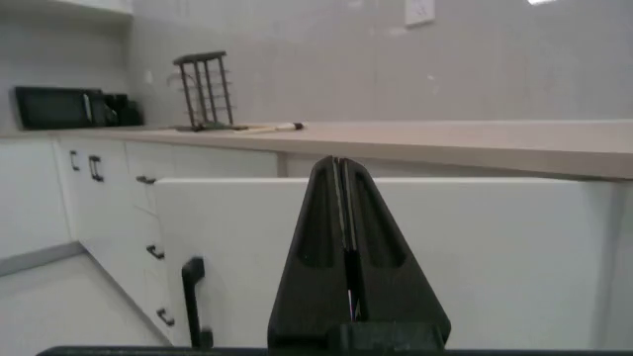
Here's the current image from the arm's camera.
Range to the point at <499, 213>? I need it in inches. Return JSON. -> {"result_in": 10.6}
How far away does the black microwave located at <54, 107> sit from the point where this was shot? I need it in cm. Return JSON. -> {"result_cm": 190.6}
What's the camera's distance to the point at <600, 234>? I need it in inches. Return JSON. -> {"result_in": 9.0}
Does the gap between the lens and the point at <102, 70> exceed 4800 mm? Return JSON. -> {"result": false}
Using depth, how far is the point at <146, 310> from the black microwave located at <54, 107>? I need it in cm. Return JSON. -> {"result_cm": 146.8}
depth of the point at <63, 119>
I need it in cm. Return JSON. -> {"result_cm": 194.2}
